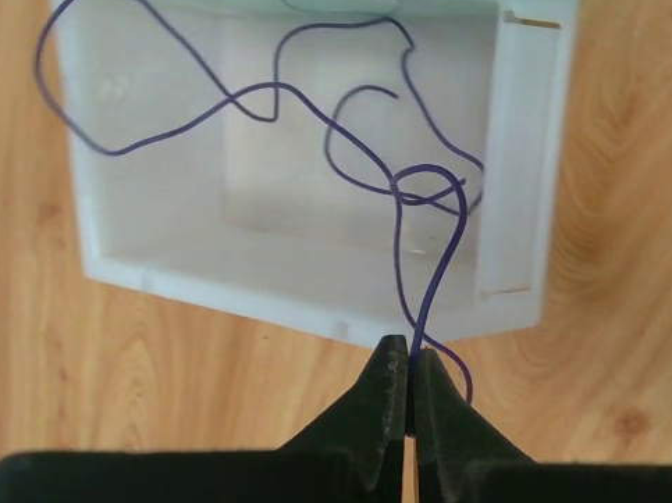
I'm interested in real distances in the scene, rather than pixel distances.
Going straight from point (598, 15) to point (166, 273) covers 7.4 inches.
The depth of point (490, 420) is 10.6 inches.
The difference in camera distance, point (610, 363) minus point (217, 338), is -4.4 inches.
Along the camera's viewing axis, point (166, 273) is 9.5 inches out.
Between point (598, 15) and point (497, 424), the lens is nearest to point (598, 15).
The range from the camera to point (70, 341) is 16.4 inches.
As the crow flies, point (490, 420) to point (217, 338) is 6.3 inches.
